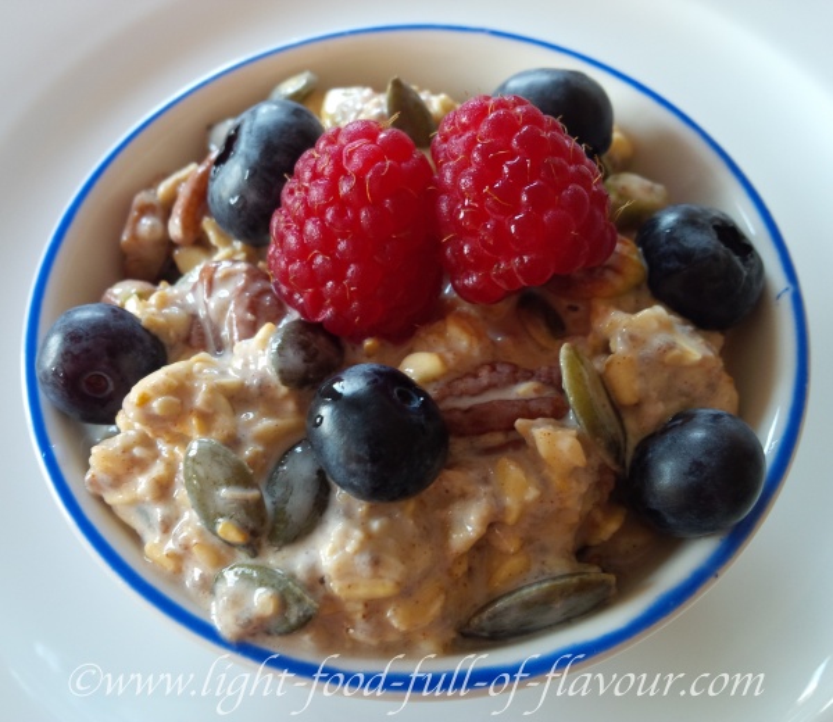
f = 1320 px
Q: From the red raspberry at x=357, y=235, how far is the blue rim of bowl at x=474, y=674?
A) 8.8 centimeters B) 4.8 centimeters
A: B
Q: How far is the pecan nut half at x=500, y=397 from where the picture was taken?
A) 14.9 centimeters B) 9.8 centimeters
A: A
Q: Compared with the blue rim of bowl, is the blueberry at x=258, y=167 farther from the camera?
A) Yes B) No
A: A
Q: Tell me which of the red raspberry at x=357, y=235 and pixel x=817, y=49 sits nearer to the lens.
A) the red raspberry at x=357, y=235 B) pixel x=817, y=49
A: A
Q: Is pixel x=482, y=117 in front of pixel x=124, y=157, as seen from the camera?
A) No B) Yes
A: B
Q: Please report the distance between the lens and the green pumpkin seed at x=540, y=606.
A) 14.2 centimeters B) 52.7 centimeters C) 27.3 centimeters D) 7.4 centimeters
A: A
